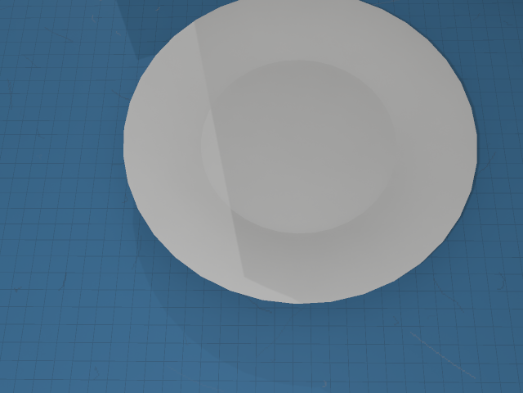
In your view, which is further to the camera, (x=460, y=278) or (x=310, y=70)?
(x=310, y=70)

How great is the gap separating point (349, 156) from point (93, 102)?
0.163 meters

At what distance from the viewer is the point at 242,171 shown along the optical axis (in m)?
0.411

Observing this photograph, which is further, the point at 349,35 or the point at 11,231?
the point at 349,35

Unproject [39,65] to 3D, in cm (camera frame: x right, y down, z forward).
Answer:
(-14.3, -8.5, 44.9)

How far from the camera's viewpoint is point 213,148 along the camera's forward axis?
0.417 meters

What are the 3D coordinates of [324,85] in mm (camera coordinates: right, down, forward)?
(39, -69, 433)

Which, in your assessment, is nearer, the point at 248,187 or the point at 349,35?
the point at 248,187

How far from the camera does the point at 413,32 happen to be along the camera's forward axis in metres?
0.432

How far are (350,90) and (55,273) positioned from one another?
0.677 ft

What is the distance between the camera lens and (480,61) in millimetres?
442

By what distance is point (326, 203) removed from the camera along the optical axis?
15.80 inches

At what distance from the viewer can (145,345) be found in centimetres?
37.5

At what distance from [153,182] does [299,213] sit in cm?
8.5

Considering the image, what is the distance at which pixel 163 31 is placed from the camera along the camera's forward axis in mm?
457

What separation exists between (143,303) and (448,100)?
0.700 feet

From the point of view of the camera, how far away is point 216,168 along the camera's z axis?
41.2 centimetres
